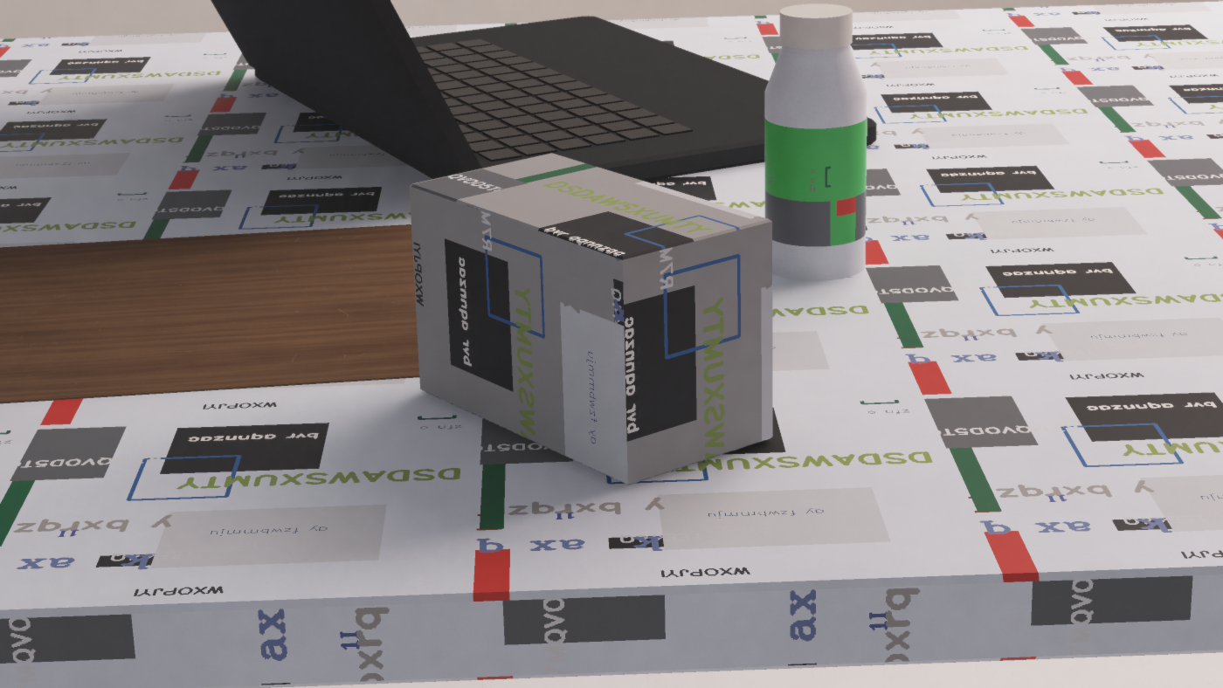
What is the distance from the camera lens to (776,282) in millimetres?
997

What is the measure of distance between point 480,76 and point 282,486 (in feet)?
1.844

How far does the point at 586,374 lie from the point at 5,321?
298 millimetres

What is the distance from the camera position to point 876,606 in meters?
0.719

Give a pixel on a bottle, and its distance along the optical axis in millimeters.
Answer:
(816,147), 978 millimeters

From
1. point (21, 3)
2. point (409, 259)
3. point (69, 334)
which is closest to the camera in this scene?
point (69, 334)

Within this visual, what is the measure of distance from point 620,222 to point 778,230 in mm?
208

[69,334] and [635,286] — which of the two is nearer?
[635,286]

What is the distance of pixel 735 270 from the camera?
79.5 cm

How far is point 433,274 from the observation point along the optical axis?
85.5cm

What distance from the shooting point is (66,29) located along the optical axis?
11.151ft

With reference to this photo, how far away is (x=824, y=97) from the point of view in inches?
38.28

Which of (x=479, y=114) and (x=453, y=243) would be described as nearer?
(x=453, y=243)

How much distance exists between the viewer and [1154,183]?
112.7cm

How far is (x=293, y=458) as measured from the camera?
0.822 metres

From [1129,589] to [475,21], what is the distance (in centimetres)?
296.9

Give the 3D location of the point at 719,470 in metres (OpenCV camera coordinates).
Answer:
(0.036, 0.043, 0.802)

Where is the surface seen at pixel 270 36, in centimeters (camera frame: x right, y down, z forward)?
(-18.6, -16.8, 129.1)
